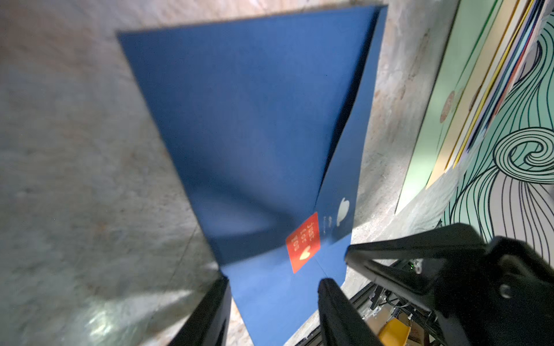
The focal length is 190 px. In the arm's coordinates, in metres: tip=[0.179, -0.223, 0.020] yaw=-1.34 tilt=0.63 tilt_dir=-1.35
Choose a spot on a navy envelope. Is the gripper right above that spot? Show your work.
Navy envelope: pixel (251, 88)
Going straight down, the gripper lands at: (256, 263)
Gap right in the image ≈ 0.000 m
Gap up in the image ≈ 0.083 m
Image right, in the arm's axes = (cos(yaw), sin(yaw)) = (cos(-1.34), sin(-1.34)) = (0.229, -0.973)
Image up, in the arm's axes = (-sin(yaw), cos(yaw)) = (0.973, 0.229)
Move = gap right * image right + gap up * image up = 0.000 * (0.229, -0.973) + 0.083 * (0.973, 0.229) = (0.081, 0.019) m
Goal = tip + move = (0.179, -0.223) + (0.081, 0.019) = (0.260, -0.204) m
Length of the move = sqrt(0.081^2 + 0.019^2) = 0.083 m
Lined up (within 0.02 m)? 0.083 >= 0.02, so no
